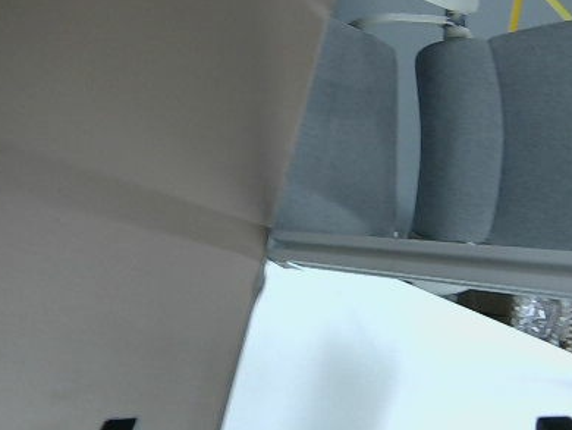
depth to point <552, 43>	117 centimetres
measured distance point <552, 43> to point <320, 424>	78 centimetres
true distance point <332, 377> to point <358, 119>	56 centimetres
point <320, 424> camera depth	80 centimetres
